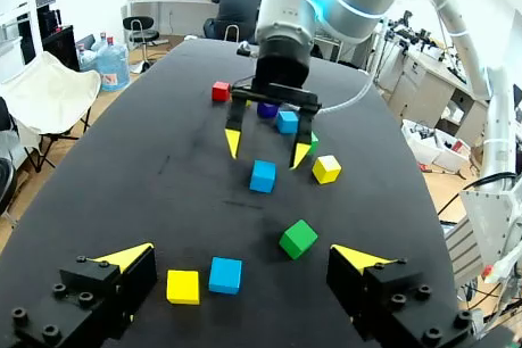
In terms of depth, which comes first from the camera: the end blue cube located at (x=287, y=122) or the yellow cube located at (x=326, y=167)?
The yellow cube.

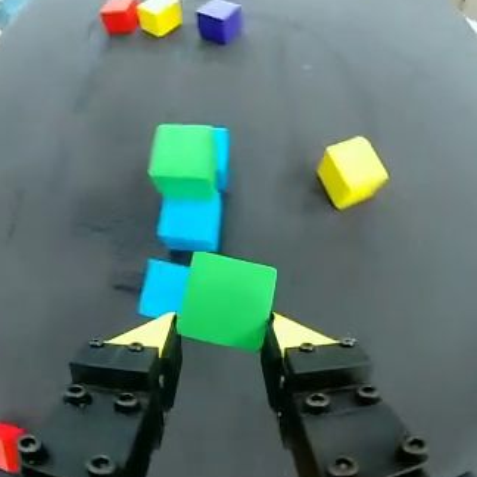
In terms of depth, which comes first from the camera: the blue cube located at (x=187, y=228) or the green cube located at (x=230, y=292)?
The green cube.

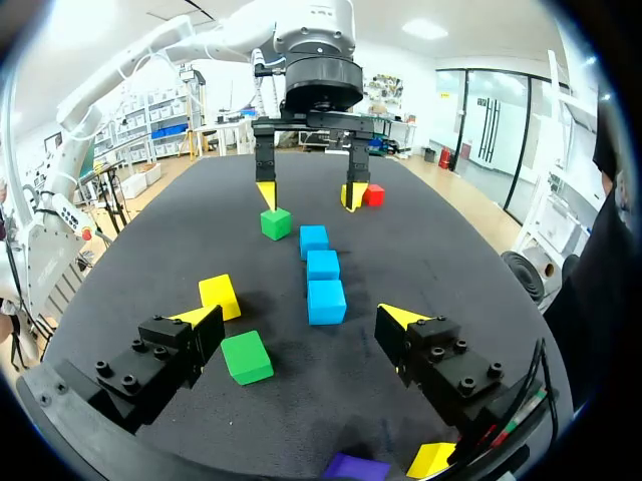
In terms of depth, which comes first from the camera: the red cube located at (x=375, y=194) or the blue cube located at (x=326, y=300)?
The blue cube.

